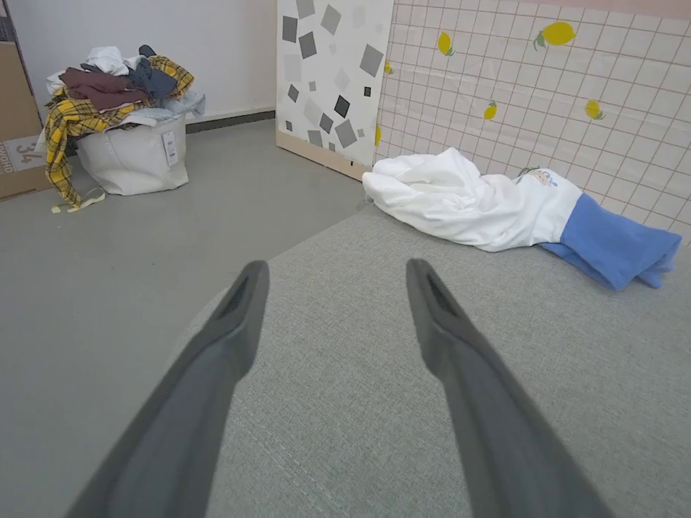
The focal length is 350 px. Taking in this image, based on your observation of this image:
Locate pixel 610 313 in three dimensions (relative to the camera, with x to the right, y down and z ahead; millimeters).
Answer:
(220, 45, 300)

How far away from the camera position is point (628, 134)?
0.809 meters

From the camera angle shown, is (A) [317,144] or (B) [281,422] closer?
(B) [281,422]

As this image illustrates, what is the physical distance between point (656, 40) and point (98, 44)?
1.746 metres

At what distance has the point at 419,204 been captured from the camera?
38.7 centimetres

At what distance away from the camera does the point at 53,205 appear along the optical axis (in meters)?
1.098

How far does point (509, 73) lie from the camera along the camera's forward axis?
2.981 ft

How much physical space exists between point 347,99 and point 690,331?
3.924ft

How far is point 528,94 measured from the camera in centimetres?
90.2

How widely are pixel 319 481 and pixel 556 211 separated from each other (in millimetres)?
342

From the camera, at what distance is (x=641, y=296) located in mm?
321

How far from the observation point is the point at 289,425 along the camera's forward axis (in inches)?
8.71

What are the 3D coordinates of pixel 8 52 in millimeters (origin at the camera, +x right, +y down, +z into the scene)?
(-952, -583, 865)

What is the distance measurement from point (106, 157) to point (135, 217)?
21.8 centimetres

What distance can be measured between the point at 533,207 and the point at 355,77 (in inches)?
40.23

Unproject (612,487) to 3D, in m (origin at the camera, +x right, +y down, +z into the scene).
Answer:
(0.147, 0.126, 0.197)

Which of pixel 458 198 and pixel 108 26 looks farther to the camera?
pixel 108 26

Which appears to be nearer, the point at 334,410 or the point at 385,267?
the point at 334,410

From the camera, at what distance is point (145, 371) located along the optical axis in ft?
2.122

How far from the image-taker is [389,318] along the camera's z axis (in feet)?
0.948

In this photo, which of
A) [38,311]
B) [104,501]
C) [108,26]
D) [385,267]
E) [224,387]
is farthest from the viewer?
[108,26]

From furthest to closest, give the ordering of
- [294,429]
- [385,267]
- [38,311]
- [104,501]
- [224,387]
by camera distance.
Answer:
[38,311]
[385,267]
[294,429]
[224,387]
[104,501]

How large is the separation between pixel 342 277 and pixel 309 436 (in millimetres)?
149
